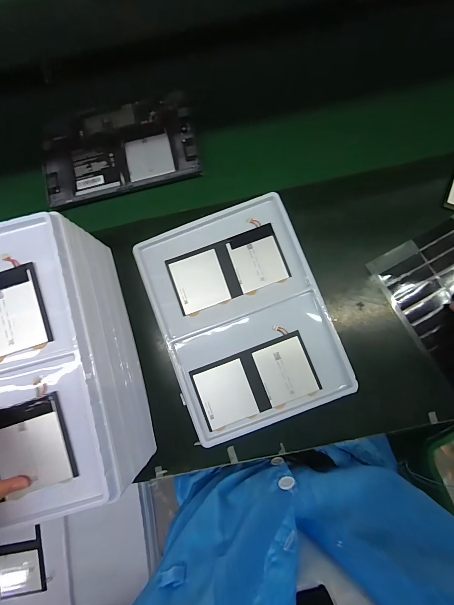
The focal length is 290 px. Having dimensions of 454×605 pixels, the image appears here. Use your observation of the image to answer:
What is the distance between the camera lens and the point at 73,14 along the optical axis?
0.586 m

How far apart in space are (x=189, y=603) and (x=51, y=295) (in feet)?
1.043

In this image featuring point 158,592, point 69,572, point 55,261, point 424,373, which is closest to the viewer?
point 158,592

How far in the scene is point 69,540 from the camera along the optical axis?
1.801ft

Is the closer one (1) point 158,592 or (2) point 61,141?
(1) point 158,592

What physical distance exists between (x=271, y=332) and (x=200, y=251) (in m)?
0.167

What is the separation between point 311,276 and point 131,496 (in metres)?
0.533

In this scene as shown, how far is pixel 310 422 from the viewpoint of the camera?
1.420ft

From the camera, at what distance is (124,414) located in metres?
0.351

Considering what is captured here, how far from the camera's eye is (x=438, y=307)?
0.417 m

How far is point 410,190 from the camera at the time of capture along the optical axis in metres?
0.461

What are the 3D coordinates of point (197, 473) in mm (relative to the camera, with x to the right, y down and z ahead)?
(-54, 313, 517)

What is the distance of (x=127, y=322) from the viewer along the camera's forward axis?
43.8cm

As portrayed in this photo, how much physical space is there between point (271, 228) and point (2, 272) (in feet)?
1.154

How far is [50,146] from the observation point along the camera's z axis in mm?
494

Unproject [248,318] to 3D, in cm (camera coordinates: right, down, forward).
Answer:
(3.2, 2.4, 43.2)

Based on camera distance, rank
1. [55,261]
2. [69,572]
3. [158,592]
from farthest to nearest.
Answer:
[69,572] > [55,261] > [158,592]

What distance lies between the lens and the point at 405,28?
1.625ft

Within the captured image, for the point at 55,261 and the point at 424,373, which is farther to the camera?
the point at 424,373

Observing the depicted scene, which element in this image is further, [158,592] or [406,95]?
[406,95]

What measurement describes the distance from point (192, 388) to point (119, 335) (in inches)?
5.12

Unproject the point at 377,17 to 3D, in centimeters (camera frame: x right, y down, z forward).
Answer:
(25.7, -48.6, 51.0)

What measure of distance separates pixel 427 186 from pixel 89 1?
28.11 inches
